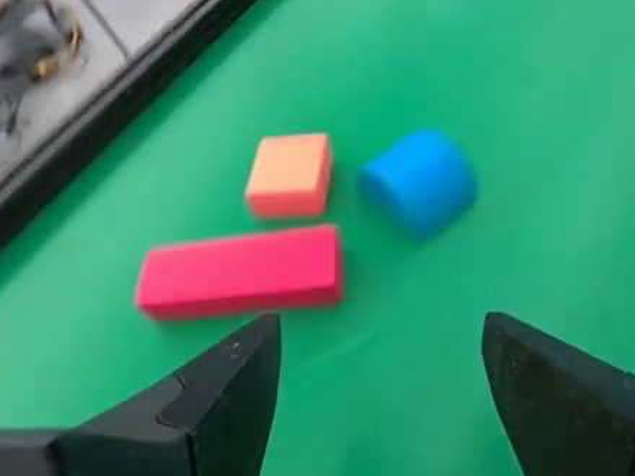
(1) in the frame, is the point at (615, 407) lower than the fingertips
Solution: Yes.
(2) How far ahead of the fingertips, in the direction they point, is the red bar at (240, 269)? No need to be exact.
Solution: 0.06 metres.
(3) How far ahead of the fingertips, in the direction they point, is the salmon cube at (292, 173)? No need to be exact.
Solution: 0.09 metres.
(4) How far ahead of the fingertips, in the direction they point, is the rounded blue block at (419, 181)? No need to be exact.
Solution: 0.07 metres.
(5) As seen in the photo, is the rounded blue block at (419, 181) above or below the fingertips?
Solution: Above.
